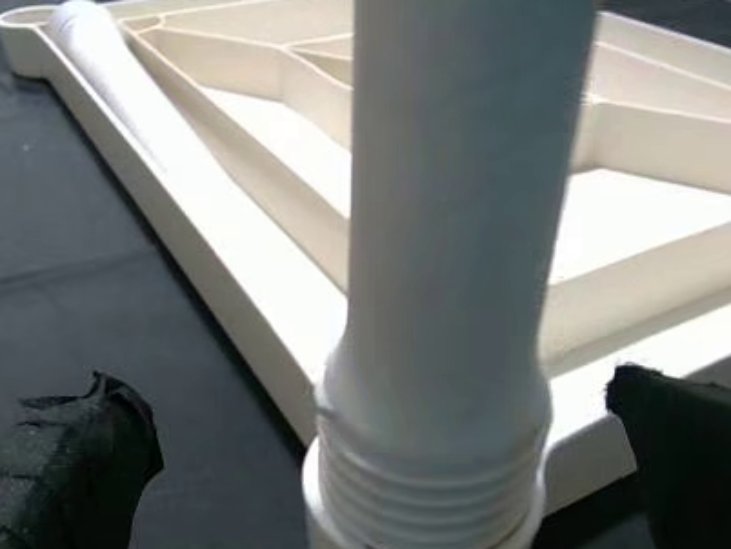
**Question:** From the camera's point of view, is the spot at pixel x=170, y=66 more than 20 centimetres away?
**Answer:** Yes

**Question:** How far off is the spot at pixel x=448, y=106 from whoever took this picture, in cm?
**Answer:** I'd estimate 10.0 centimetres.

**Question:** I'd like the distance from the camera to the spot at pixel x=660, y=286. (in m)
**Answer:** I'd estimate 0.247 metres.

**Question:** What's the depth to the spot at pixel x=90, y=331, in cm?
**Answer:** Roughly 28.5 centimetres.

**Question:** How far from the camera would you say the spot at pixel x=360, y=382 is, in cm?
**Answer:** That's 13.4 centimetres.

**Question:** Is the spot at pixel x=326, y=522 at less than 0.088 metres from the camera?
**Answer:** No

